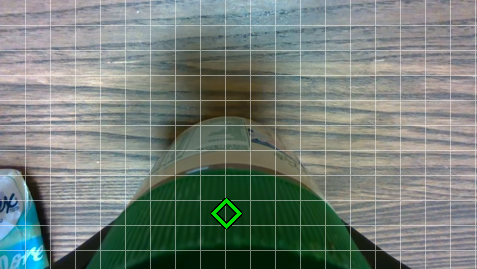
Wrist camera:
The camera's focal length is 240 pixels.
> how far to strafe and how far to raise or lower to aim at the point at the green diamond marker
0.002 meters left; 0.034 meters up
